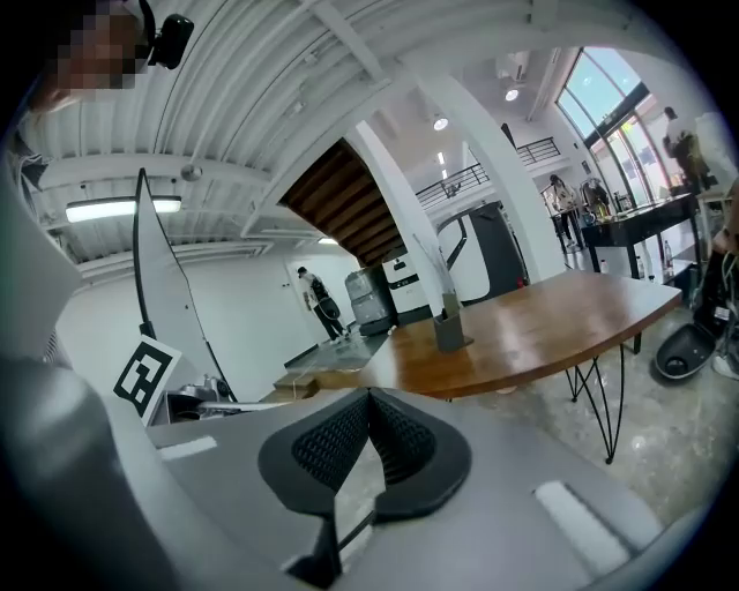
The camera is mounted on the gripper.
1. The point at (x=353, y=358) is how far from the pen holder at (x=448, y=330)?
Approximately 1.86 m
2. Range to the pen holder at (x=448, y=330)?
Approximately 0.47 m
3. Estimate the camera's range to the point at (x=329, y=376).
Approximately 2.01 m
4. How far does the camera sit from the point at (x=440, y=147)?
Approximately 4.79 m
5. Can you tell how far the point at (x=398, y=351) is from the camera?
Approximately 0.66 m
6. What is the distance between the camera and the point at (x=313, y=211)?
Approximately 2.54 m
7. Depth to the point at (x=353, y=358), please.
Approximately 2.15 m
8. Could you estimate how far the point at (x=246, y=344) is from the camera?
Approximately 2.49 m
